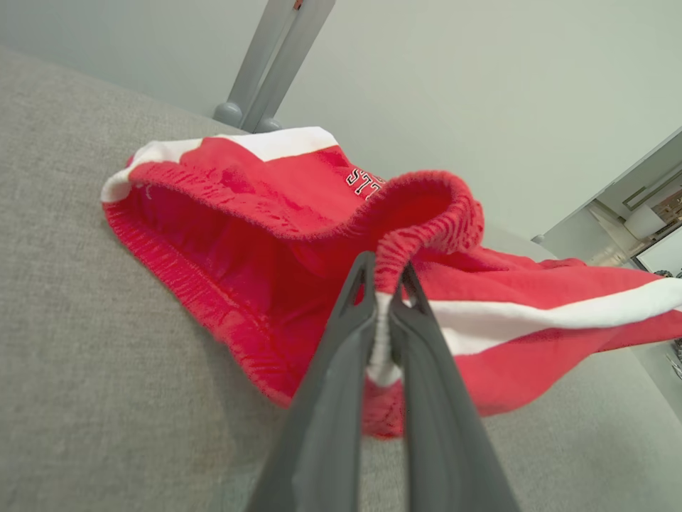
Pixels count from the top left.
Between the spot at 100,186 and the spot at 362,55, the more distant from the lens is the spot at 362,55.
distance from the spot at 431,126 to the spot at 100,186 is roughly 60.8 cm
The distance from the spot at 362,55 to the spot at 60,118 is 45.4 cm.
